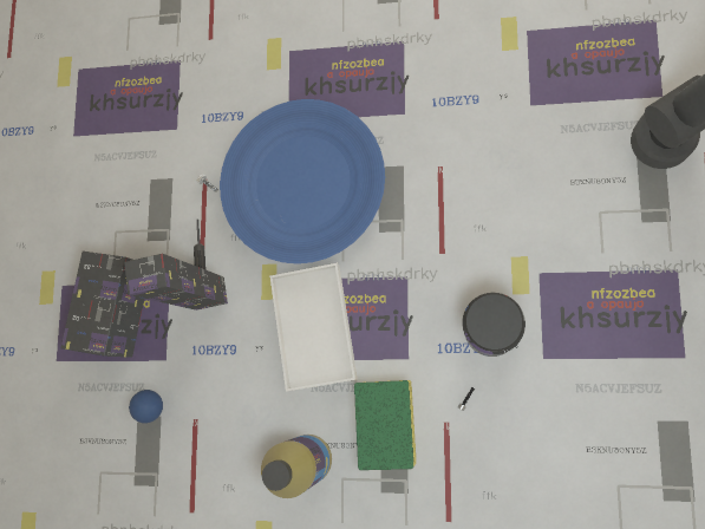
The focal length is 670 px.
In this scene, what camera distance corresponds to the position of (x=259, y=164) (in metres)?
0.921

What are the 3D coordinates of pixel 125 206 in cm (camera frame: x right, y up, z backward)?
(-32.3, 8.3, -95.3)

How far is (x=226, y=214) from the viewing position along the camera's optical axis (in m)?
0.907

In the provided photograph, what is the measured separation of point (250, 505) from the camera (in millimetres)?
855

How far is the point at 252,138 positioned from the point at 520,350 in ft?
1.490

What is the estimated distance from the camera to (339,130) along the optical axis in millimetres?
902

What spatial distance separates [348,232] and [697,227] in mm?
429

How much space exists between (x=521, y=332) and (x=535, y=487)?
0.219m

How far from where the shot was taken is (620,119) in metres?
0.848

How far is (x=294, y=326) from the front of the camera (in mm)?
878

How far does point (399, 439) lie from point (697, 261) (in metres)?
0.418

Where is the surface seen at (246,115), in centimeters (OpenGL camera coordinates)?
(-15.0, 21.1, -94.2)

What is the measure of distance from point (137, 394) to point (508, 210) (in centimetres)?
53.3

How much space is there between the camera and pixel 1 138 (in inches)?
39.69

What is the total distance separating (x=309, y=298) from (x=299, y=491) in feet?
0.816

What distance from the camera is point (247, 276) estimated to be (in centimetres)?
90.4

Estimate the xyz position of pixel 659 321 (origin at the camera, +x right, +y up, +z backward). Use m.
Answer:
(0.368, -0.069, -0.802)

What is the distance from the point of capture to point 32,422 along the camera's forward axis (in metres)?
0.926
